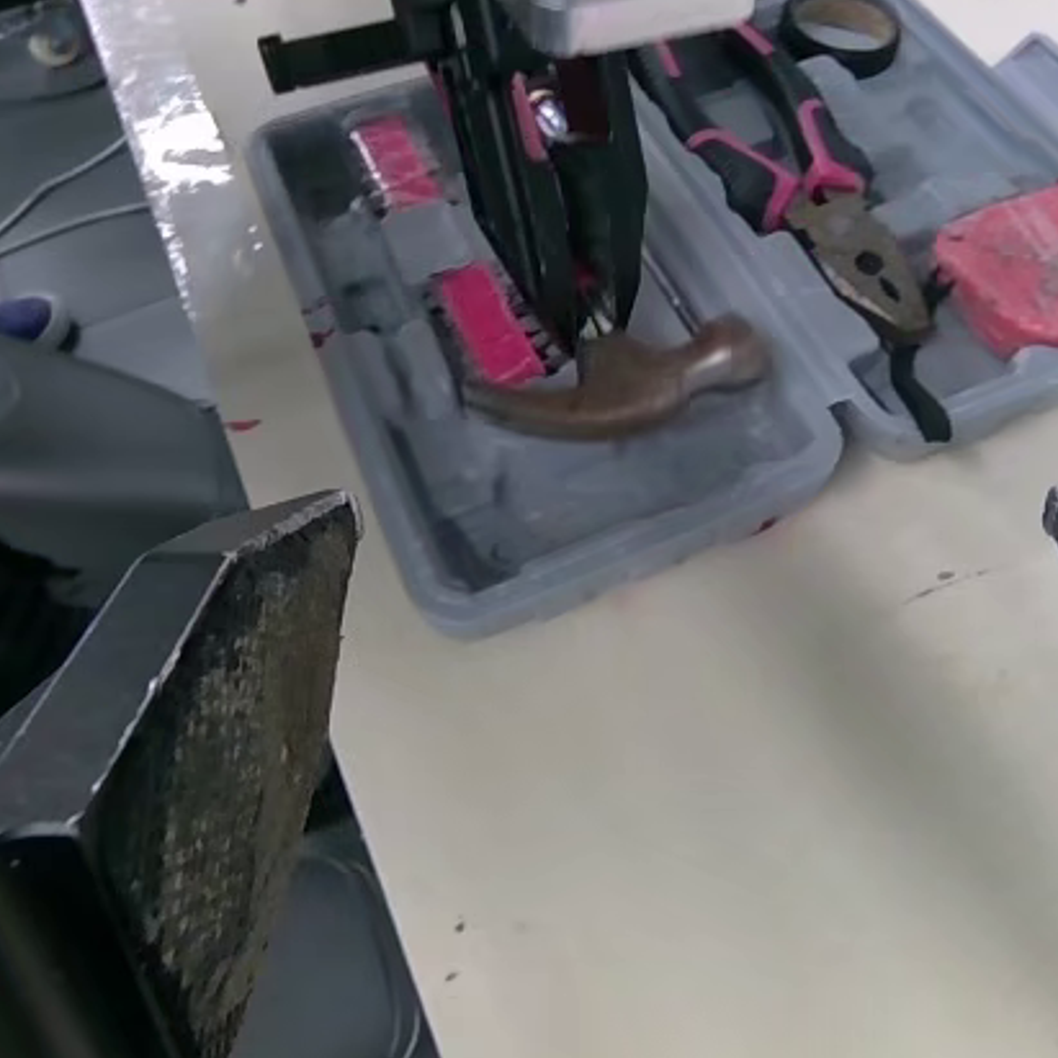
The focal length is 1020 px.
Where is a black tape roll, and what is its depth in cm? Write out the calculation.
Position in the image: (845, 24)
Edges: (782, 11), (896, 46)
Size in the image = sqrt((896 - 782)**2 + (46 - 11)**2) = 119 px
Actual size ~ 4.1 cm
Depth = focal length * actual size / size in the image = 1020 * 4.1 / 119 = 35.1 cm
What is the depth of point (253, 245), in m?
0.329
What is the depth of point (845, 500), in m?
0.272
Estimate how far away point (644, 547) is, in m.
0.251
